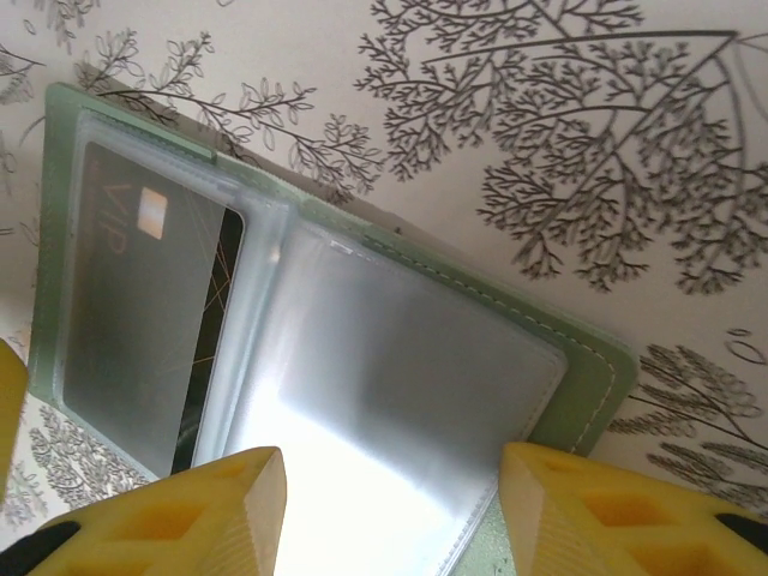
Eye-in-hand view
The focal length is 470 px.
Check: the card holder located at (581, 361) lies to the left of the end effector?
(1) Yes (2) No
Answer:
2
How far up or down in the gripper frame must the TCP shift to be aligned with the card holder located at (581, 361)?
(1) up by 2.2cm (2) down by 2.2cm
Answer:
1
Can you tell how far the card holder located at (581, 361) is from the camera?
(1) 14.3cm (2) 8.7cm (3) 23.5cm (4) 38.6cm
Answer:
2
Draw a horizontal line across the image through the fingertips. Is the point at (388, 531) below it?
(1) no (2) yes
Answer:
2
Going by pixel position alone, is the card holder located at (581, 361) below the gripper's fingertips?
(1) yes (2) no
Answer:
2
